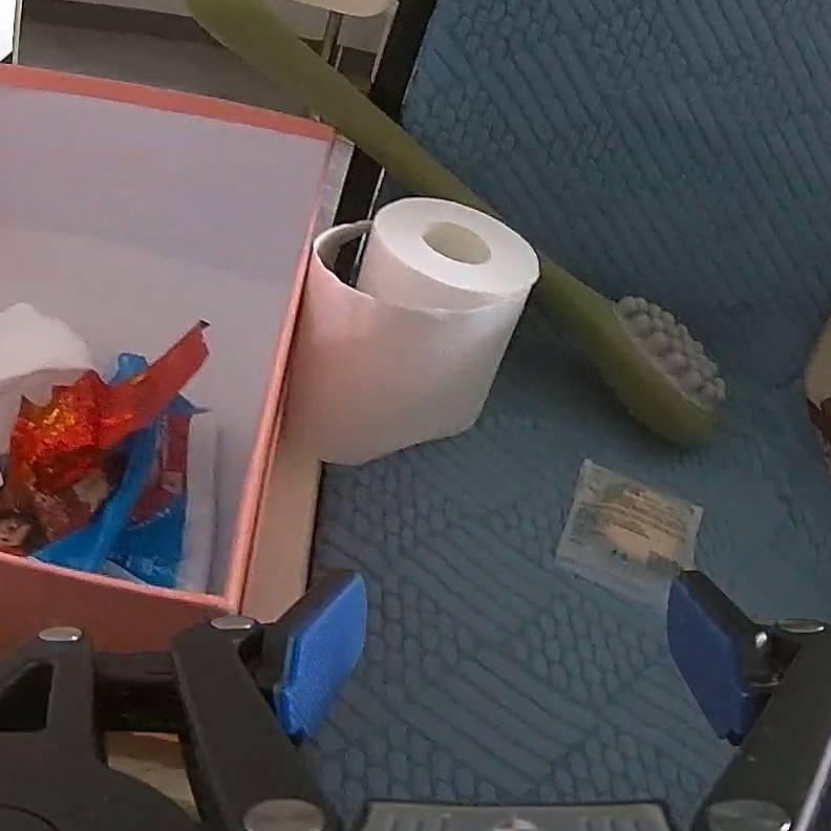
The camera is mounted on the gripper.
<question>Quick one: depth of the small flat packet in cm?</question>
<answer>44.1 centimetres</answer>
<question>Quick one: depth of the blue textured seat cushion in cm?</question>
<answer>46.3 centimetres</answer>
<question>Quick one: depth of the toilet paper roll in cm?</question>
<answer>36.4 centimetres</answer>
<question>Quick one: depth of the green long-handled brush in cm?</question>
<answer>48.9 centimetres</answer>
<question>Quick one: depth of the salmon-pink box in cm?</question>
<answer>25.7 centimetres</answer>
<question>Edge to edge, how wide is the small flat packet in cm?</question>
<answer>8.0 centimetres</answer>
